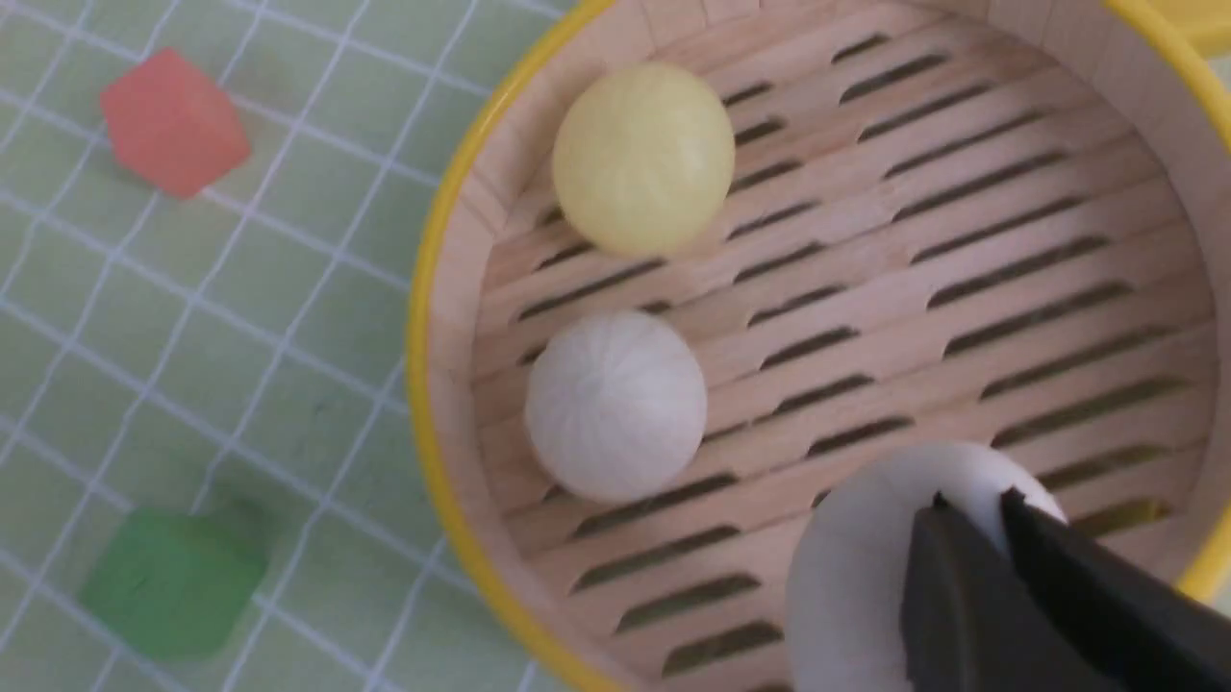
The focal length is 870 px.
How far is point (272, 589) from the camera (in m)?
0.341
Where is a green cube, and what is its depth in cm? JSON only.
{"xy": [177, 573], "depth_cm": 30.4}
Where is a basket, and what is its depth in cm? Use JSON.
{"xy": [950, 282], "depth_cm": 27.3}
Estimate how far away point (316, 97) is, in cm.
38.8
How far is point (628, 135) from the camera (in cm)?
27.3
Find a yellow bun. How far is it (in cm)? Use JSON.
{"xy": [642, 160], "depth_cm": 27.3}
